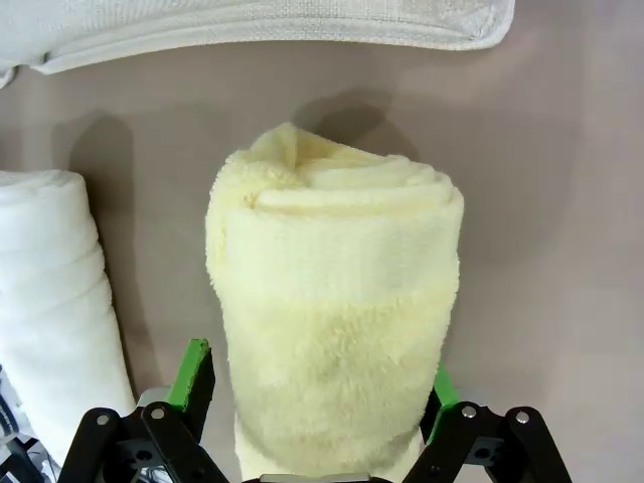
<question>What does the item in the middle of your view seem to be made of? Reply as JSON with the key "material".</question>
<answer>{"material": "soft, fluffy fabric"}</answer>
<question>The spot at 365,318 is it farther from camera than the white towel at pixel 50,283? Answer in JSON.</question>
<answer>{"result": false}</answer>
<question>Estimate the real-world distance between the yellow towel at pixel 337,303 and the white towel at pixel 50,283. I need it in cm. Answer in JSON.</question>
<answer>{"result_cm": 15.3}</answer>
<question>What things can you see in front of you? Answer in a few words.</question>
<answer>Yellow rolled towel, white roll, white fabric, gripper fingers</answer>
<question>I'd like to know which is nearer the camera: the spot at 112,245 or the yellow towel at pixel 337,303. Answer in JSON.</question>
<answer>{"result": "yellow towel at pixel 337,303"}</answer>
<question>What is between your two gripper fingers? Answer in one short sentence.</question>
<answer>A rolled yellow towel is between the fingers.</answer>
